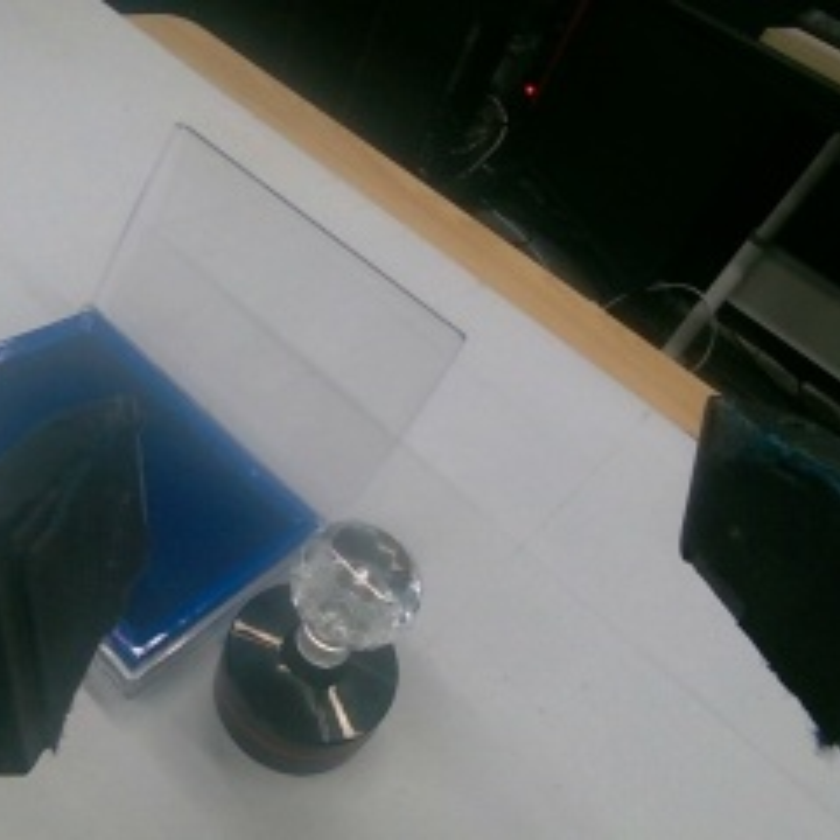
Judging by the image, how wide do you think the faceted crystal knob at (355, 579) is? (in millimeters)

32 millimetres

